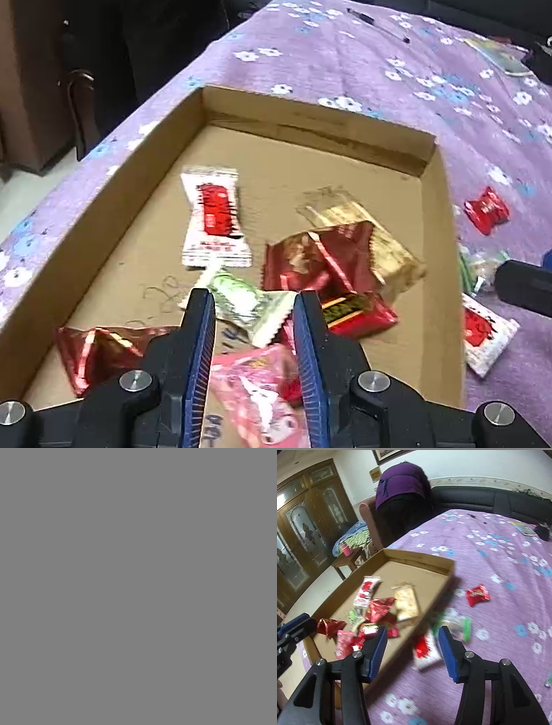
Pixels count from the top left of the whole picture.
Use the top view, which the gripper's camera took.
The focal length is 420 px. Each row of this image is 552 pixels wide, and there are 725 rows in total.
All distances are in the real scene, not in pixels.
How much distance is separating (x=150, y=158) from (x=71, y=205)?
64 millimetres

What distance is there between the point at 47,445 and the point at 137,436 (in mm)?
19

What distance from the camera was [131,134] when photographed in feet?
1.071

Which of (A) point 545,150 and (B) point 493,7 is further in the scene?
(B) point 493,7

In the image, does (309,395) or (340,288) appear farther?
(340,288)

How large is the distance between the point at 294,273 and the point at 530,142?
354 mm

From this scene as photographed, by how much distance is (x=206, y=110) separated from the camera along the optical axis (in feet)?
1.121

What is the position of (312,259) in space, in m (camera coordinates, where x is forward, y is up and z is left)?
(0.220, -0.019, -0.019)

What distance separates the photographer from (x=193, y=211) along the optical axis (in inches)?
10.80

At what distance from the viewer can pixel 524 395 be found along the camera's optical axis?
204 millimetres

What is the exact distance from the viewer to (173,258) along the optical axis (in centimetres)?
24.3

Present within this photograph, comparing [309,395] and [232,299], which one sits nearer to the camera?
[309,395]

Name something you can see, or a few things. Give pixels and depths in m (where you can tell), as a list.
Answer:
- green-white packet (242,297): 0.206 m
- shallow cardboard tray (96,195)
- pink snack packet (266,405): 0.165 m

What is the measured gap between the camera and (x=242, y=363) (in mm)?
180

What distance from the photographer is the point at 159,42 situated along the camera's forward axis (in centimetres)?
76.6

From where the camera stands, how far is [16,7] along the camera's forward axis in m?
0.914

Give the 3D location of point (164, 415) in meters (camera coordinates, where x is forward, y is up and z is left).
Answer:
(0.073, -0.037, 0.021)

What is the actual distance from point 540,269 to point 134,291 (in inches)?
8.07
